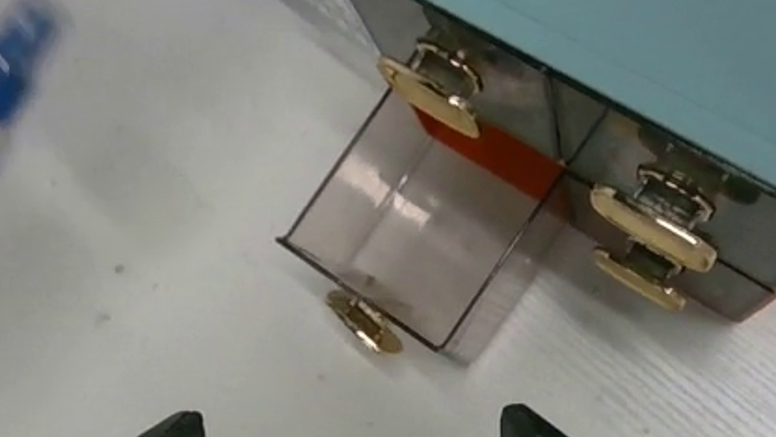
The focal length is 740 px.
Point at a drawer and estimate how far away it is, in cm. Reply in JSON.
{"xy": [430, 242], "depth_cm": 34.3}
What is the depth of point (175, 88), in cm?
39.4
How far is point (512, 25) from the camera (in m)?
0.19
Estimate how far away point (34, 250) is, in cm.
40.5
